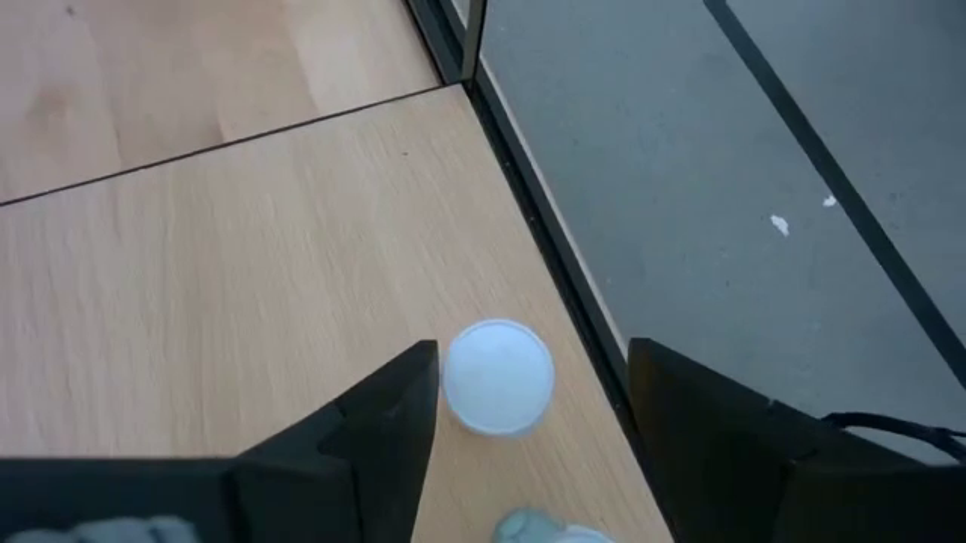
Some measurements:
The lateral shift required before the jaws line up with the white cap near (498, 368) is 8 mm to the left.
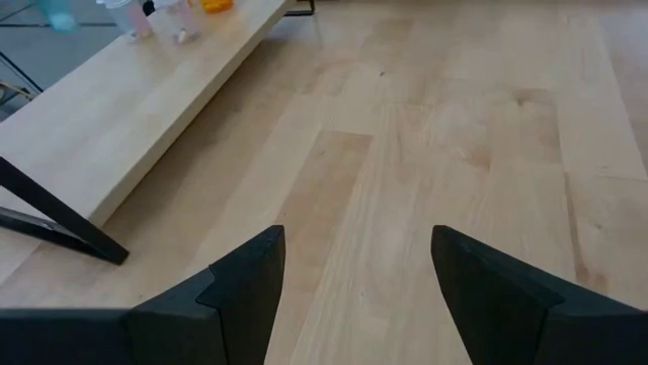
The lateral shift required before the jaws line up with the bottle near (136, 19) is 231 mm to the left.
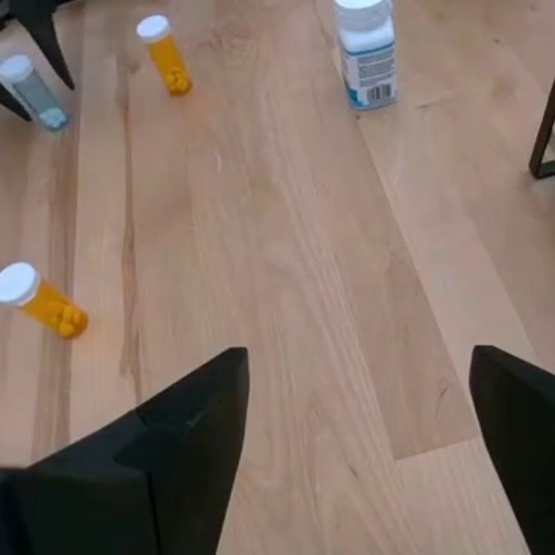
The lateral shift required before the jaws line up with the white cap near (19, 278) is 182 mm to the left.
